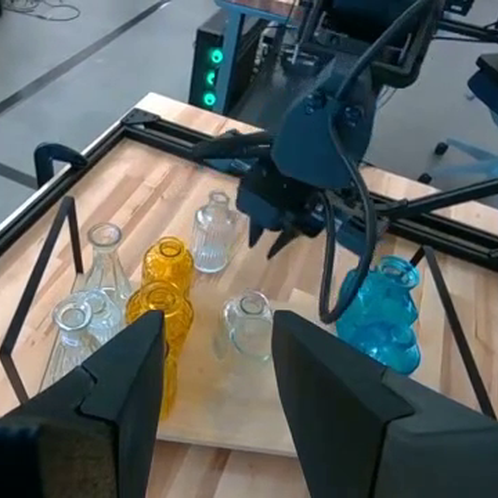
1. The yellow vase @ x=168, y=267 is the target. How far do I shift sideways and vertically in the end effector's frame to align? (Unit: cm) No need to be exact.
Left 3 centimetres, down 13 centimetres.
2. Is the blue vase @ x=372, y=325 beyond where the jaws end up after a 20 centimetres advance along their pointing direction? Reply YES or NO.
YES.
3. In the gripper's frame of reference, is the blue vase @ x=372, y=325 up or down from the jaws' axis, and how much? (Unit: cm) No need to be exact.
Down 19 centimetres.
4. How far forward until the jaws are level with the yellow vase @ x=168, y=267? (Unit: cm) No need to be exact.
38 centimetres.
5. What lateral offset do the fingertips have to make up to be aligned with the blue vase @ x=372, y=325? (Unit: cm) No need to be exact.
Right 20 centimetres.
